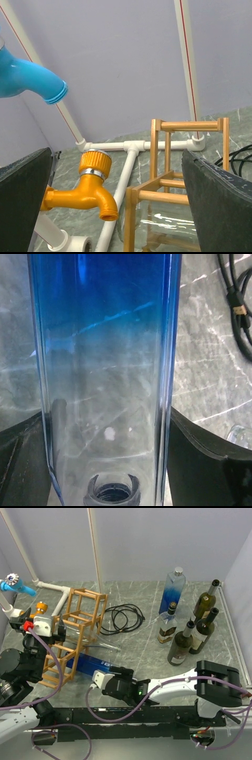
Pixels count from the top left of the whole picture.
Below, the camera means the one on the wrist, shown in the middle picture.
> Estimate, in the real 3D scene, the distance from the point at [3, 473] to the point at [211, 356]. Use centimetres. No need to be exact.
26 centimeters
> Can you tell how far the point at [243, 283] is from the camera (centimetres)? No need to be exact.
30 centimeters
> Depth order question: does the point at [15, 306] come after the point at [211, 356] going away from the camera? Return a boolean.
false
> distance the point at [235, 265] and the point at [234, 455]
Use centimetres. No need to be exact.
30 centimeters
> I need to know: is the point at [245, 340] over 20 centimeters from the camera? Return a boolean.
true
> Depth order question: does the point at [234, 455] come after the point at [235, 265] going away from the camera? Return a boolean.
false
